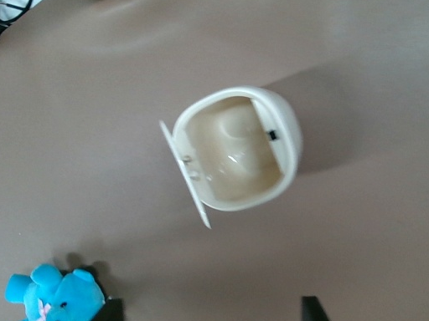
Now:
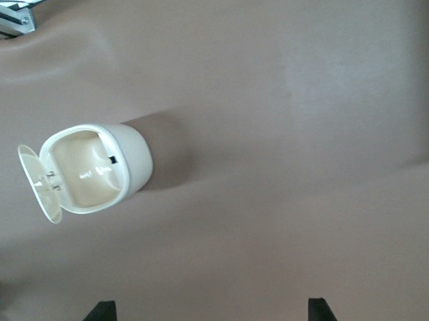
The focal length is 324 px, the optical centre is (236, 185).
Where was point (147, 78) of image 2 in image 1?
[294, 23]
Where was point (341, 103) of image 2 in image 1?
out of view
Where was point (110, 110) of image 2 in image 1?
[242, 73]
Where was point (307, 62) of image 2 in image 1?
out of view
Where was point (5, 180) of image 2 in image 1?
[120, 168]
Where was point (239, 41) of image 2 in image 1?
out of view
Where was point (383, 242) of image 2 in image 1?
out of view
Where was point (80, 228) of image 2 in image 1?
[204, 223]
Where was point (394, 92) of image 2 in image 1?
out of view
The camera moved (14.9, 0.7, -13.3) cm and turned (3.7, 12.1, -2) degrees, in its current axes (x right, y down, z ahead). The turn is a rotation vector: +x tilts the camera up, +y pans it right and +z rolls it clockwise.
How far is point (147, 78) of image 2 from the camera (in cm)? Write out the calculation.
Same point in image 1: (294, 23)
Lens distortion: small
With the camera's turn undone = (294, 23) rotated by (-3.7, -12.1, 2) degrees = (229, 52)
Parallax in x = 229 - 147 = 82 px
Pixels from centre = 229 - 236 = -7 px
Depth = (focal length * move right - pixels from centre * move ahead) / parallax = (324 * 14.9 - (-7) * (-13.3)) / 82 = (4827.6 - 93.1) / 82 = 4734.5 / 82 = 57.7 cm
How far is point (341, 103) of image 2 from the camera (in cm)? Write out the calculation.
Same point in image 1: out of view, so can't triangulate
Depth ≈ 54.5 cm
